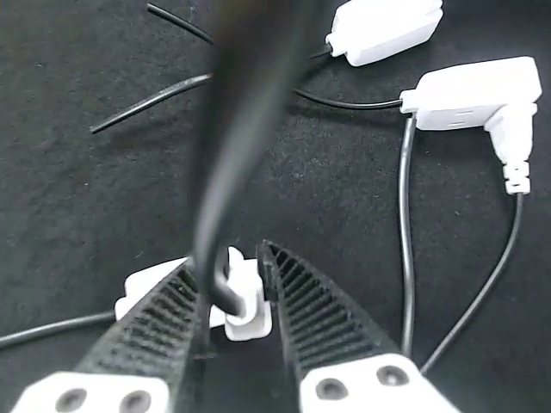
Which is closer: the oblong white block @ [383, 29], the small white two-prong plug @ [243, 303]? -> small white two-prong plug
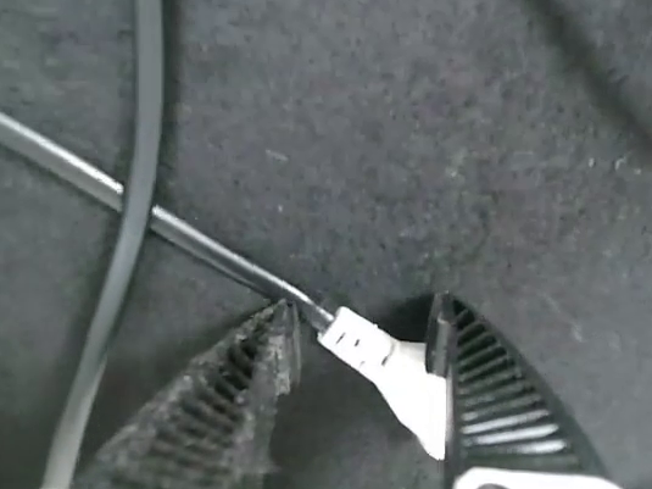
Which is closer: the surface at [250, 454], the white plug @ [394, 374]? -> surface at [250, 454]
